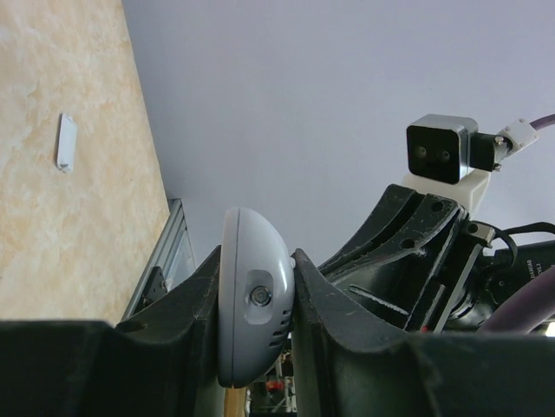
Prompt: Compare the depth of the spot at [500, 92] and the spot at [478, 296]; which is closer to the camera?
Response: spot at [478, 296]

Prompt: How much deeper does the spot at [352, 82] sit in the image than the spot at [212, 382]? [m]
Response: 0.601

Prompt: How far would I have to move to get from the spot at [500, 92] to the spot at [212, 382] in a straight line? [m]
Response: 0.789

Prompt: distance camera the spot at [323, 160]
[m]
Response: 0.764

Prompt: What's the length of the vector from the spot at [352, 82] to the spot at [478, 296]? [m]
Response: 0.497

